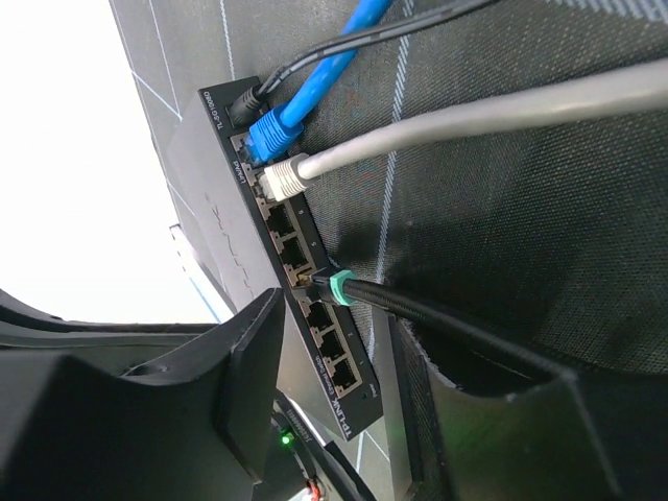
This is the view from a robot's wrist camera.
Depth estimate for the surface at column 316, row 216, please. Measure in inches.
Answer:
6.6 inches
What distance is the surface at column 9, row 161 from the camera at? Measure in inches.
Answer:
15.0 inches
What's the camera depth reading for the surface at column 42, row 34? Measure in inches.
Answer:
13.5 inches
